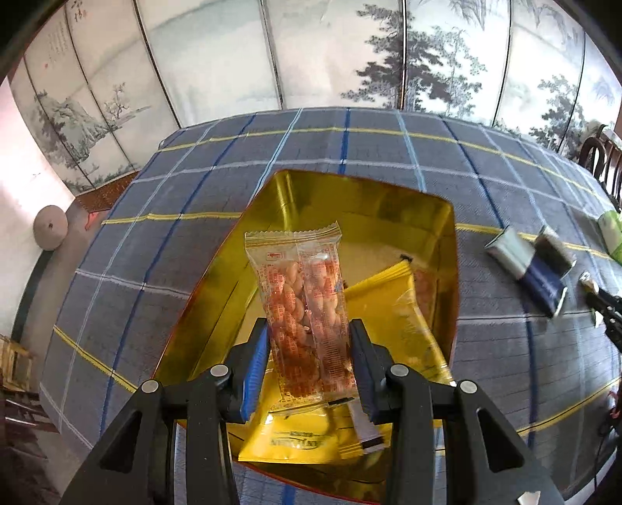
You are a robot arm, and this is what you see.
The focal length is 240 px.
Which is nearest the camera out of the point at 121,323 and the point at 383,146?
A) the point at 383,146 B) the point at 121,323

B

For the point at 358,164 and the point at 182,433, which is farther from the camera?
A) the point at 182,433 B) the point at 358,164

B

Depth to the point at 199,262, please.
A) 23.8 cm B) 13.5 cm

A

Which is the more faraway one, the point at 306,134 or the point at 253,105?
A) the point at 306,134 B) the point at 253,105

B

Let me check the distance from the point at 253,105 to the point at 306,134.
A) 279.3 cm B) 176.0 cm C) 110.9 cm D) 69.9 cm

D

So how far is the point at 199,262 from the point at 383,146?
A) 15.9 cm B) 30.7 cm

B

